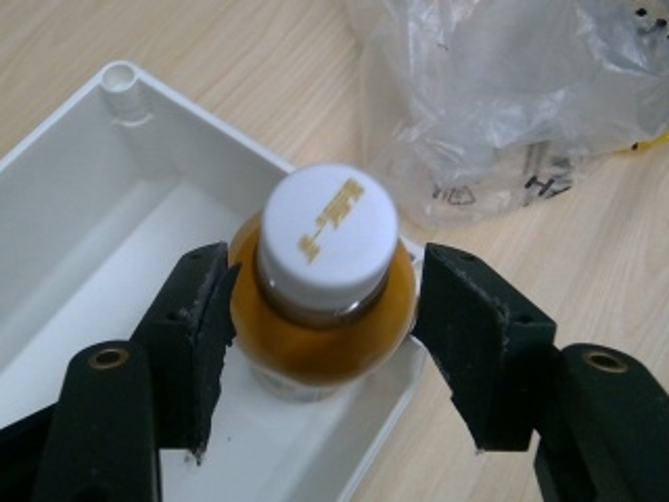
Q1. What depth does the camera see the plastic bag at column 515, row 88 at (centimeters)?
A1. 23.1 centimeters

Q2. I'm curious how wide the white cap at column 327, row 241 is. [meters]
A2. 0.028 meters

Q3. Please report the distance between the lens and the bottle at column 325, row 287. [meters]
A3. 0.092 meters

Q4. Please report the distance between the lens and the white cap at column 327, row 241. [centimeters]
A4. 9.4 centimeters

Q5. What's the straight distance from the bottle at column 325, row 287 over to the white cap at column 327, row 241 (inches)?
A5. 0.4 inches

